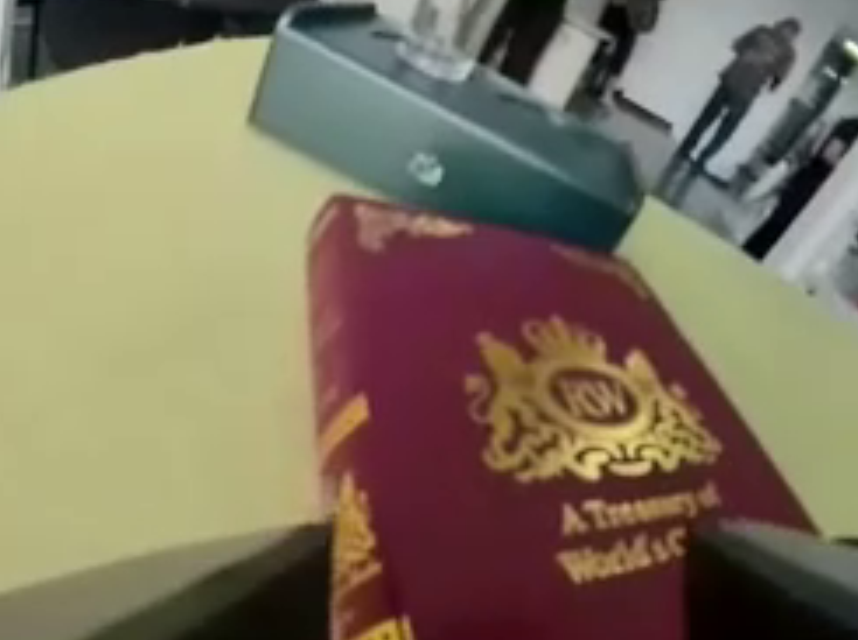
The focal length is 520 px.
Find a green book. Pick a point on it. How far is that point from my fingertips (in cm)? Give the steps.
Where the fingertips would meet: pixel (534, 509), depth ≈ 11.0 cm
Green book: pixel (443, 127), depth ≈ 29.7 cm
Ahead = object depth − fingertip depth = 29.7 − 11.0 = 18.7 cm
Right of the fingertips ≈ -4.0 cm
Down from the fingertips ≈ -13.5 cm
Total distance = √(ahead² + right² + down²) = √(18.7² + (-4.0)² + (-13.5)²) = 23.4 cm
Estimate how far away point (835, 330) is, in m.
0.58
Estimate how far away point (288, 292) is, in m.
0.23
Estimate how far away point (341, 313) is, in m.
0.18
